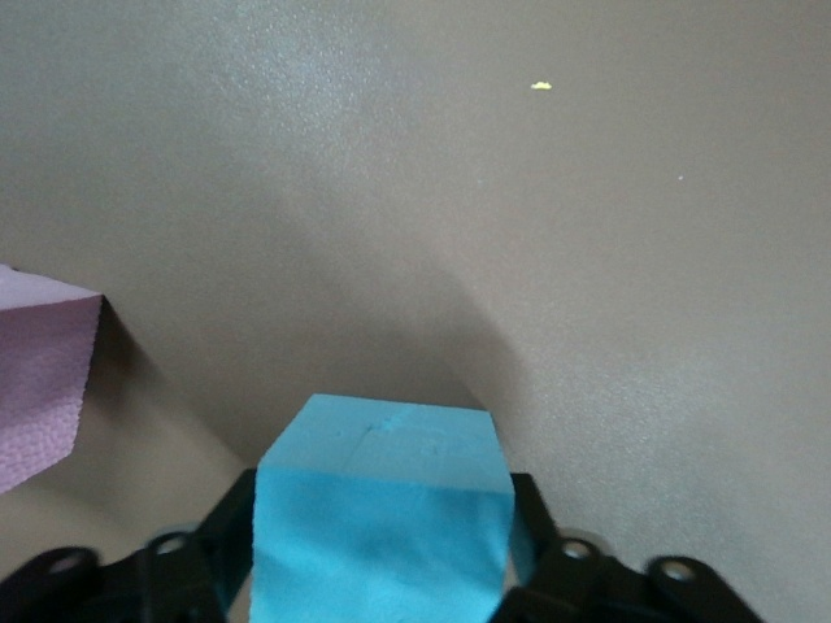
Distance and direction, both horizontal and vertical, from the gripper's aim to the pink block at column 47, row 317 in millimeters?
100 mm to the left / 63 mm up

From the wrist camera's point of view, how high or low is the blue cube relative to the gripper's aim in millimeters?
23 mm up

